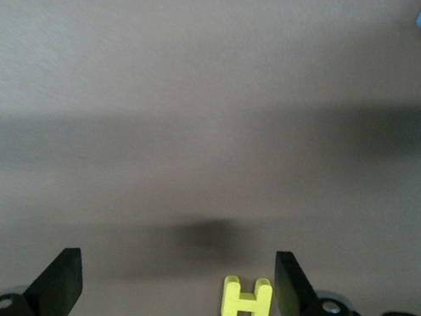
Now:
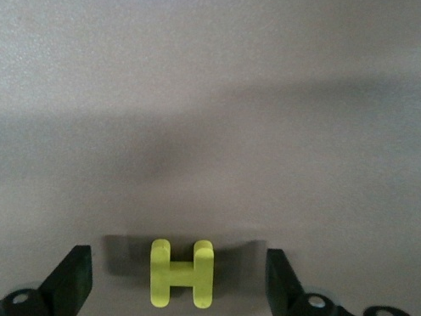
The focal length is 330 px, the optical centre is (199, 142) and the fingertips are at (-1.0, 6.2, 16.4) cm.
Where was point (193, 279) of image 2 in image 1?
[256, 306]
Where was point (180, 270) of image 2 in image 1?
[246, 299]
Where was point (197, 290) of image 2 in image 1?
[257, 315]
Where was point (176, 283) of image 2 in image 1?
[242, 308]
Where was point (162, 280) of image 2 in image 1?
[231, 306]
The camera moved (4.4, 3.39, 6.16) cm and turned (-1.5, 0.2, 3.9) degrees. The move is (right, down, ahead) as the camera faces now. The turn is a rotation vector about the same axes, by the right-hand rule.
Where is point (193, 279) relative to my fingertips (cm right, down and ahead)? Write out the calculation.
Match in image 1: (256, 306)
Lens distortion: small
Corrected for the turn = (256, 306) rotated by (1.5, -0.2, -3.9) degrees = (265, 291)
Disparity in x = 265 - 193 = 72 px
Pixels from centre = 265 - 199 = 66 px
Depth = (focal length * move right - pixels from centre * move ahead) / disparity = (330 * 4.4 - 66 * 6.16) / 72 = (1452 - 406.56) / 72 = 1045.44 / 72 = 14.5 cm
Right of the camera = (x - centre x) * depth / focal length = (193 - 199) * 14.5 / 330 = -0.3 cm
Down from the camera = (y - centre y) * depth / focal length = (279 - 142) * 14.5 / 330 = 6.0 cm
From the fingertips = (right, down, depth) - fingertips = (-0.3, 6.0, 14.5) - (-1.0, 6.2, 16.4) = (0.7, -0.2, -1.9) cm
Between the fingers? yes
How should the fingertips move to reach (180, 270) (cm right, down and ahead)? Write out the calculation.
Match in image 1: (246, 299)
Lens distortion: small
Corrected for the turn = (246, 299) rotated by (1.5, -0.2, -3.9) degrees = (254, 285)
Disparity in x = 254 - 180 = 74 px
Pixels from centre = 254 - 199 = 55 px
Depth = (focal length * move right - pixels from centre * move ahead) / disparity = (330 * 4.4 - 55 * 6.16) / 74 = (1452 - 338.8) / 74 = 1113.2 / 74 = 15.0 cm
Right of the camera = (x - centre x) * depth / focal length = (180 - 199) * 15.0 / 330 = -0.9 cm
Down from the camera = (y - centre y) * depth / focal length = (270 - 142) * 15.0 / 330 = 5.8 cm
From the fingertips = (right, down, depth) - fingertips = (-0.9, 5.8, 15.0) - (-1.0, 6.2, 16.4) = (0.1, -0.4, -1.4) cm
Between the fingers? yes
